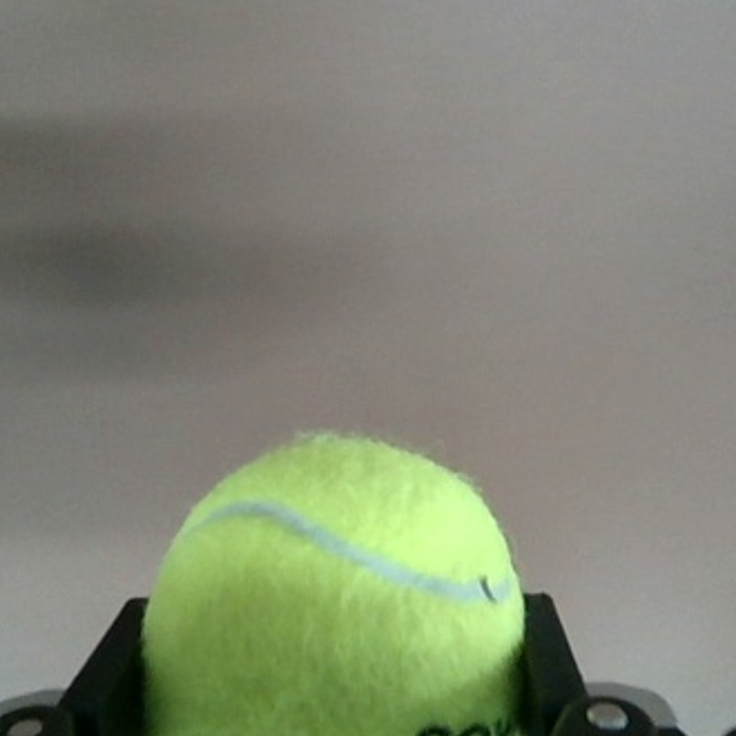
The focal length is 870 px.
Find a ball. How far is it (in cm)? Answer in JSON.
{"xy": [333, 625], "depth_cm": 12.4}
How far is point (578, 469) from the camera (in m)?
0.42
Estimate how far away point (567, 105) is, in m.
0.34
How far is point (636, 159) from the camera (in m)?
0.35
